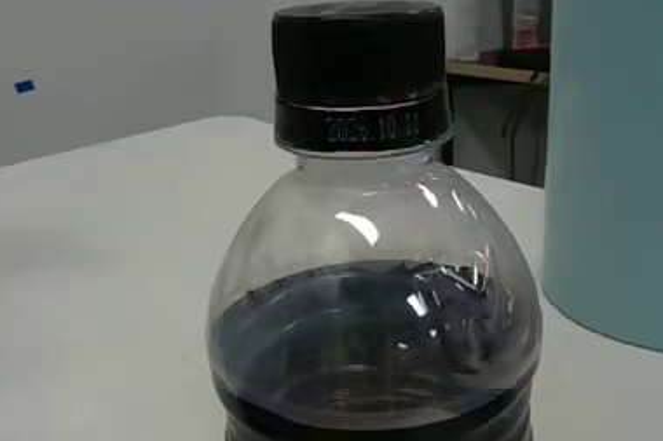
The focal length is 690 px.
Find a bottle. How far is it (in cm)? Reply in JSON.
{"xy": [375, 356], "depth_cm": 11.5}
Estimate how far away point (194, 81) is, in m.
1.391
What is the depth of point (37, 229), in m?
0.543
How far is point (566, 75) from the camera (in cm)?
33.8
